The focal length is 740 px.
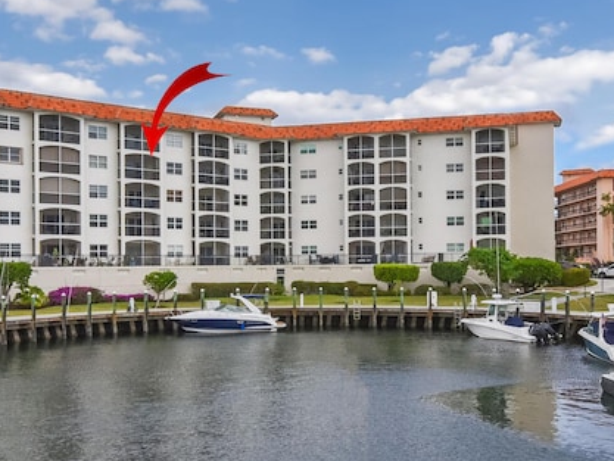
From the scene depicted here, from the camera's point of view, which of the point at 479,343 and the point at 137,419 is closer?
the point at 137,419

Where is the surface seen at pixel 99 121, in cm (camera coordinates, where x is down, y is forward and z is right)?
(-1023, 6830, -1947)

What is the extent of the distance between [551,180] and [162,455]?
62.2 metres

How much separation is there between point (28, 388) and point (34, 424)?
6.99 meters

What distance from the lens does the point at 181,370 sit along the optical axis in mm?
36931

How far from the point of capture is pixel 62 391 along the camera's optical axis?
102 ft

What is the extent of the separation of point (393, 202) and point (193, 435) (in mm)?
55613

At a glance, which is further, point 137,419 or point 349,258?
point 349,258

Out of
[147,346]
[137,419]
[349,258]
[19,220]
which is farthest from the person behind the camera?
[349,258]

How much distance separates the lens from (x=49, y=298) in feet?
193

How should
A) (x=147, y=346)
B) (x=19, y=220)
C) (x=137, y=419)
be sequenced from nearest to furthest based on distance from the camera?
(x=137, y=419) → (x=147, y=346) → (x=19, y=220)

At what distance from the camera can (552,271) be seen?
65027mm

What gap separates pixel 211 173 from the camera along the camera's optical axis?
75.4 m

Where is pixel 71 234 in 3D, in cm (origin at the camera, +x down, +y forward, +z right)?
(40, 6527, -2115)

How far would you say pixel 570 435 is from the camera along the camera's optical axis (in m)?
25.0

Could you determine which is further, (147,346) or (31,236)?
(31,236)

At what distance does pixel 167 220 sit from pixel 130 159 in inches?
272

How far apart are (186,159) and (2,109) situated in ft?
61.7

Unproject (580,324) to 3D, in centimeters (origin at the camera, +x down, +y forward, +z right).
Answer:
(613, 5019, 1776)

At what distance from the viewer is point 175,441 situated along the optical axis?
23.6 m

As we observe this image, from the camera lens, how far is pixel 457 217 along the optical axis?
77.1 meters

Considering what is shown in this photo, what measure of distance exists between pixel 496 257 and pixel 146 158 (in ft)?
110

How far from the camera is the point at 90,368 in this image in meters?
37.1
